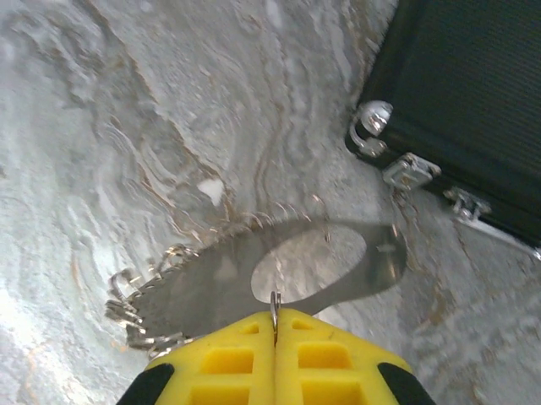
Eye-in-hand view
> What's the camera depth reading for point (110, 299)?
A: 4.2 in B: 9.0 in
B
> Seen from the camera, which is farther off, point (35, 35) or point (21, 359)?
A: point (35, 35) B: point (21, 359)
A
> How far is point (515, 17) from where the picture was taken?
A: 9.7 in B: 39.8 in C: 19.6 in D: 80.8 in
A
> Point (320, 260) — depth?
A: 5.9 in B: 10.0 in
B
> What's the depth to point (206, 240)?
A: 4.7 in B: 9.7 in
B
> does point (73, 56) sit further than 20 in away from the lens
A: No B: Yes
A
